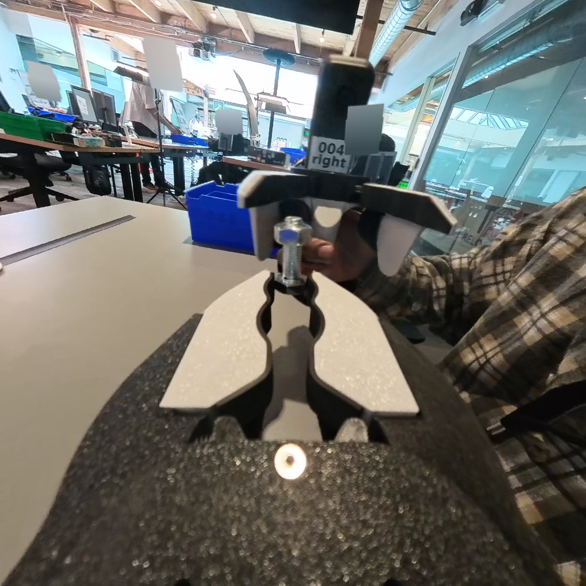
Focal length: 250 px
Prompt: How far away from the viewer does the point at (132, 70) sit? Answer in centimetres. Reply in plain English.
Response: The point at (132, 70) is at a depth of 230cm.

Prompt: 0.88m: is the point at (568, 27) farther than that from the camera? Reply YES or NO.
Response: YES

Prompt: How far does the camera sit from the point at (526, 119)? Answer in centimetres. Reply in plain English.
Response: Measured from the camera, the point at (526, 119) is 256cm away.

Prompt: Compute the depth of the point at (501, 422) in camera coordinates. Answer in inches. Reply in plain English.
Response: The point at (501, 422) lies at roughly 9in from the camera.

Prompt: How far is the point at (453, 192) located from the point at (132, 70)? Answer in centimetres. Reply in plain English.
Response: The distance from the point at (453, 192) to the point at (132, 70) is 397cm.

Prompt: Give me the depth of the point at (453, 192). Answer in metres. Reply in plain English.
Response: The camera is separated from the point at (453, 192) by 3.43m.

